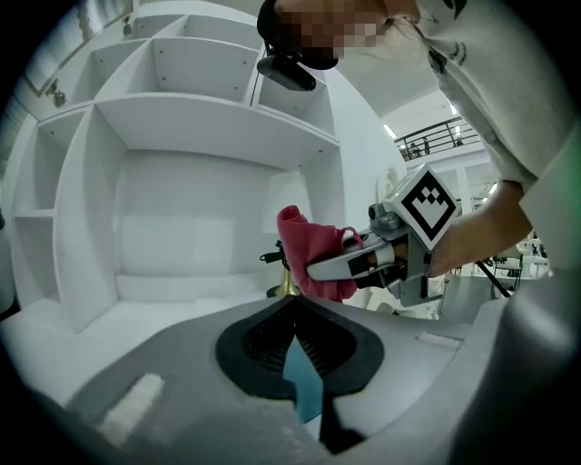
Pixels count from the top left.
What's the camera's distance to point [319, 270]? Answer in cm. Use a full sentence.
In camera coordinates, point [319, 270] has a depth of 15.3 centimetres.
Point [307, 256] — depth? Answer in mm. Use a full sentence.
The camera sees point [307, 256] at a depth of 165 millimetres.
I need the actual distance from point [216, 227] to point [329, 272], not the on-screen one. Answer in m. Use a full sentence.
A straight line from point [216, 227] to point [329, 272] would be 0.400 metres long.
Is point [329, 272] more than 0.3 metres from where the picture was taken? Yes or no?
no
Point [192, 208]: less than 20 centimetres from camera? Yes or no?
no
